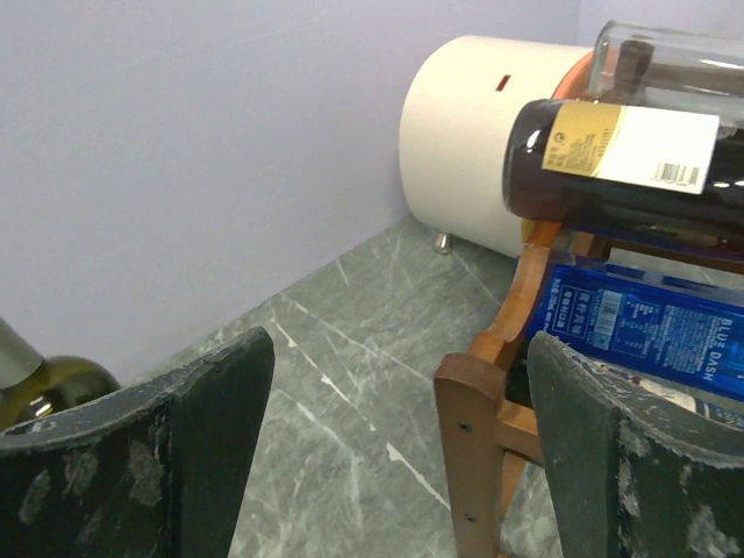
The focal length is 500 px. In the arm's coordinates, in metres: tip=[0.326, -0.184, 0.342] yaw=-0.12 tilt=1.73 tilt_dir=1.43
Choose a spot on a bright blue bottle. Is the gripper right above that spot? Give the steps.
Bright blue bottle: at (720, 349)
Going straight down, the gripper lands: below the image
Gap right in the image: about 0.179 m
Gap up in the image: about 0.106 m
Image right, in the arm's axes = (cos(yaw), sin(yaw)) = (cos(-0.12), sin(-0.12)) = (0.993, -0.120)
Image up, in the arm's axes = (-sin(yaw), cos(yaw)) = (0.120, 0.993)
Move = gap right * image right + gap up * image up = 0.179 * (0.993, -0.120) + 0.106 * (0.120, 0.993) = (0.190, 0.084) m
Goal = tip + move = (0.326, -0.184) + (0.190, 0.084) = (0.516, -0.100) m
Distance to move = sqrt(0.190^2 + 0.084^2) = 0.208 m
Lined up (within 0.02 m)? 0.208 >= 0.02, so no
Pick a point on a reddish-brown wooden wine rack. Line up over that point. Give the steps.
Reddish-brown wooden wine rack: at (474, 442)
Going straight down, the gripper lands: below the image
Gap right in the image: about 0.021 m
Gap up in the image: about 0.030 m
Image right, in the arm's axes = (cos(yaw), sin(yaw)) = (cos(-0.12), sin(-0.12)) = (0.993, -0.120)
Image up, in the arm's axes = (-sin(yaw), cos(yaw)) = (0.120, 0.993)
Move = gap right * image right + gap up * image up = 0.021 * (0.993, -0.120) + 0.030 * (0.120, 0.993) = (0.024, 0.027) m
Goal = tip + move = (0.326, -0.184) + (0.024, 0.027) = (0.350, -0.157) m
Distance to move = sqrt(0.024^2 + 0.027^2) = 0.036 m
Already lined up (within 0.02 m)? 0.036 >= 0.02, so no
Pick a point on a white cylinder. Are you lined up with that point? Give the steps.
White cylinder: at (463, 141)
Going straight down, the gripper lands: below the image
Gap right in the image: about 0.033 m
Gap up in the image: about 0.382 m
Image right, in the arm's axes = (cos(yaw), sin(yaw)) = (cos(-0.12), sin(-0.12)) = (0.993, -0.120)
Image up, in the arm's axes = (-sin(yaw), cos(yaw)) = (0.120, 0.993)
Move = gap right * image right + gap up * image up = 0.033 * (0.993, -0.120) + 0.382 * (0.120, 0.993) = (0.079, 0.375) m
Goal = tip + move = (0.326, -0.184) + (0.079, 0.375) = (0.405, 0.191) m
Distance to move = sqrt(0.079^2 + 0.375^2) = 0.383 m
Lined up (within 0.02 m)? 0.383 >= 0.02, so no
